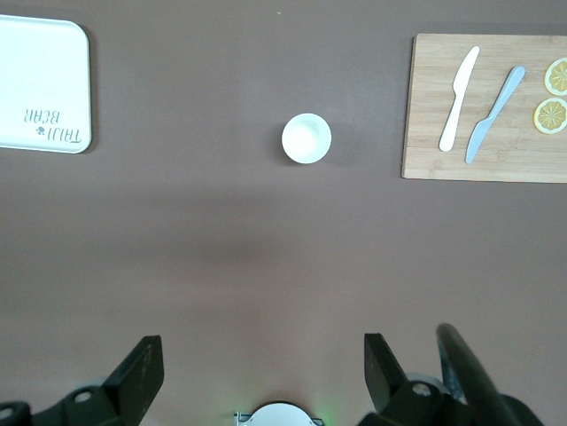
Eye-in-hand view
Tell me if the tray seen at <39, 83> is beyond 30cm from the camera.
yep
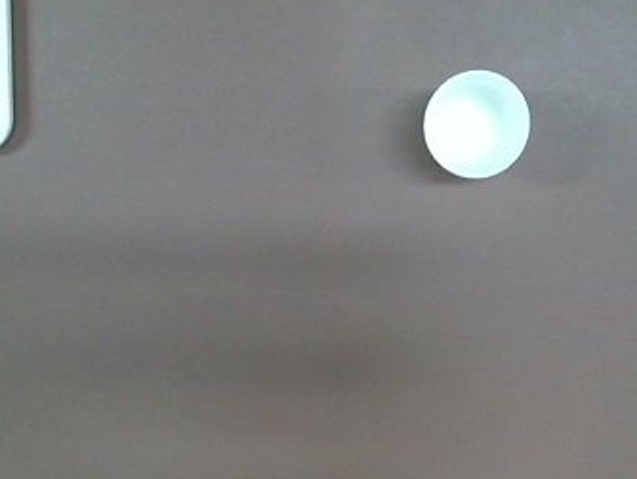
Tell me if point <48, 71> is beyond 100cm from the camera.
nope
